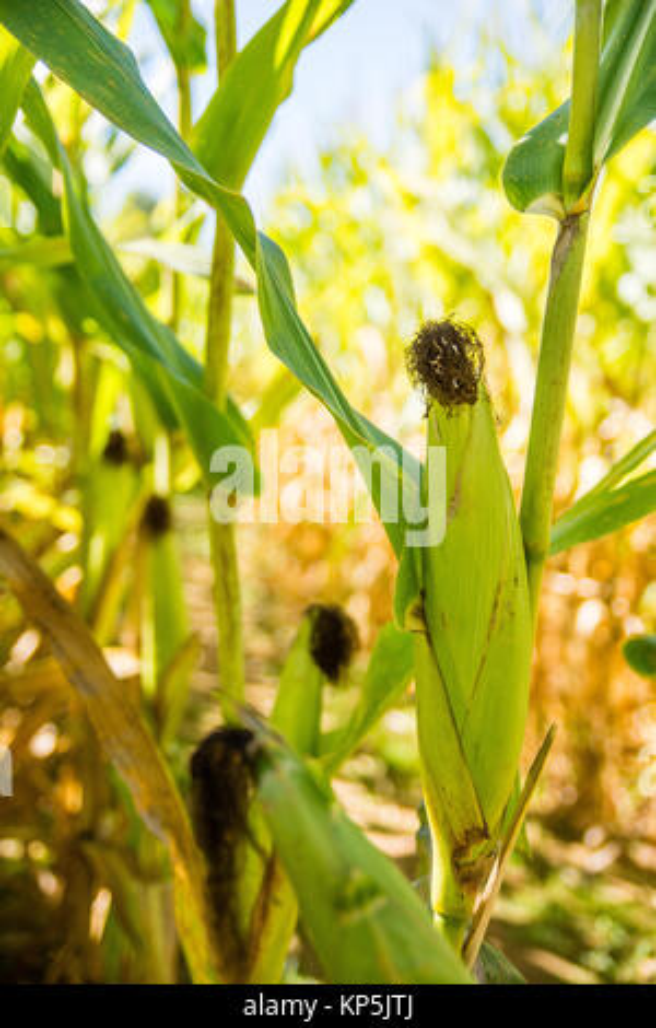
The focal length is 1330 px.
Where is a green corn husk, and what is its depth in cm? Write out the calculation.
Location: (466, 628)
Opposite edges: (458, 939), (462, 326)
Span in pixels = √((462 − 458)² + (939 − 326)²) = 613 px
Real span ≈ 27.8 cm
Depth = focal length × real span ÷ span in pixels = 1330 × 27.8 ÷ 613 = 60.3 cm
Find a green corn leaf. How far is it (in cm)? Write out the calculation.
Location: (134, 316)
Opposite edges: (29, 88), (208, 469)
Span in pixels = √((208 − 29)² + (469 − 88)²) = 421 px
Real span ≈ 23.5 cm
Depth = focal length × real span ÷ span in pixels = 1330 × 23.5 ÷ 421 = 74.2 cm
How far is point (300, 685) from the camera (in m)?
0.790
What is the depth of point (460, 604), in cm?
59.9
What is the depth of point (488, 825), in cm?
61.9
